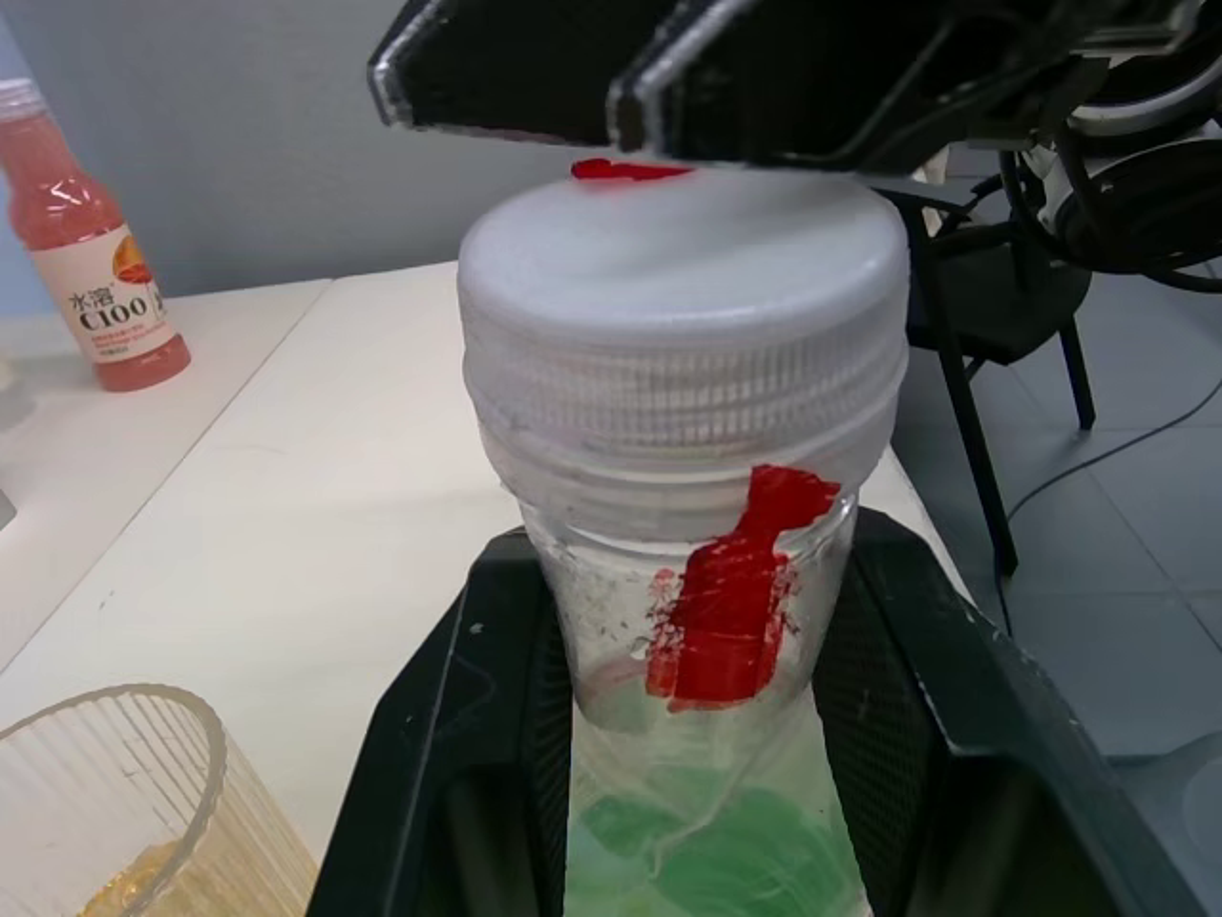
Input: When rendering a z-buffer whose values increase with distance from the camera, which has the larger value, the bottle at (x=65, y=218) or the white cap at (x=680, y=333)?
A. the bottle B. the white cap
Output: A
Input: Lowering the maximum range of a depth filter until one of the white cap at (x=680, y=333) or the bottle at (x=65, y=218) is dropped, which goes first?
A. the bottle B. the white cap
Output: A
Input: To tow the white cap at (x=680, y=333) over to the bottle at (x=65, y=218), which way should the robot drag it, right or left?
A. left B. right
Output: A
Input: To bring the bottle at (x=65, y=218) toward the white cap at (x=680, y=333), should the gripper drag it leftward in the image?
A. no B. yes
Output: A
